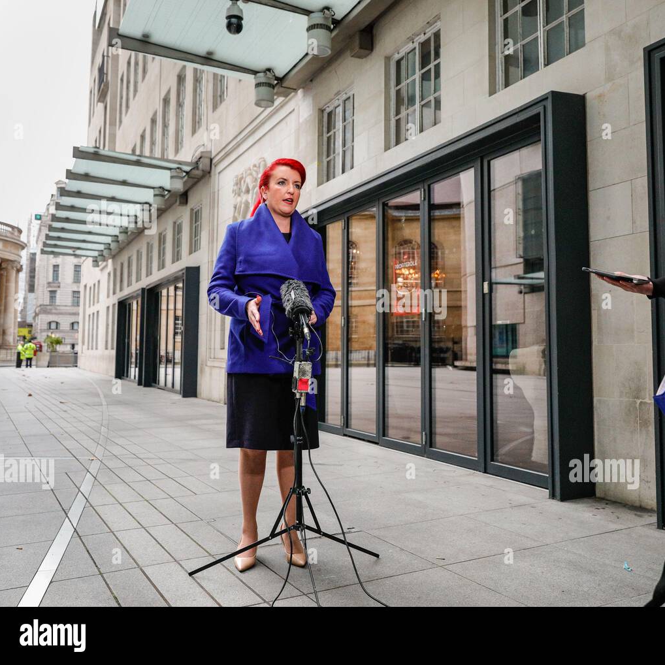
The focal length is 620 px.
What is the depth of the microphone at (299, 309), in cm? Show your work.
Edge pixels: (293, 279), (310, 340)
True size across the view ≈ 28.8 cm
Apparent size = √((310 - 293)² + (340 - 279)²) = 63 px
Depth = focal length × true size / apparent size = 620 × 28.8 / 63 = 283.4 cm
